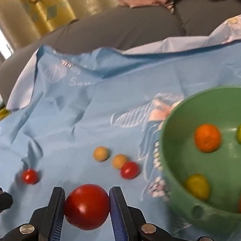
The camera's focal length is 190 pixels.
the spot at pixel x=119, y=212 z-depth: 89 mm
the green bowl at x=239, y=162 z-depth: 243 mm
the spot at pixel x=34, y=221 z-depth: 77 mm
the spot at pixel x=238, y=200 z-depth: 200 mm
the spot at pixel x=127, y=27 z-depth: 584 mm
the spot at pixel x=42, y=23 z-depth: 945 mm
